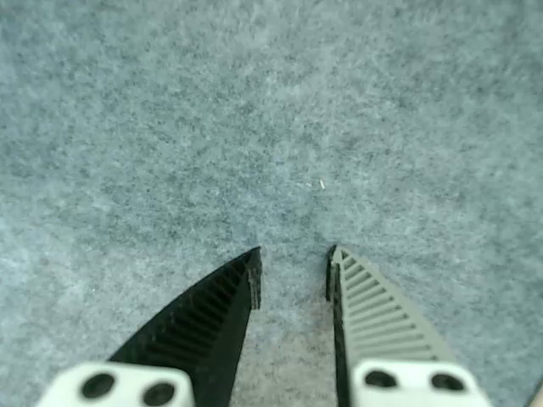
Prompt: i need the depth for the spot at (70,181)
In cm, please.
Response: 11.3 centimetres

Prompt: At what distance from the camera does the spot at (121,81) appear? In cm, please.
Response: 10.5 centimetres

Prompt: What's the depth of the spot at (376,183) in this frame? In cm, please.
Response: 11.1 centimetres

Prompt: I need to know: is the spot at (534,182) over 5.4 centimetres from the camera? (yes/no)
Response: Yes

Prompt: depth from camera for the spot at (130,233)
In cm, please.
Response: 11.7 centimetres

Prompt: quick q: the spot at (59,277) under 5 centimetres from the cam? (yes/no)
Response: No

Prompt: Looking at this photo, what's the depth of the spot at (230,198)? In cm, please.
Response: 11.3 centimetres

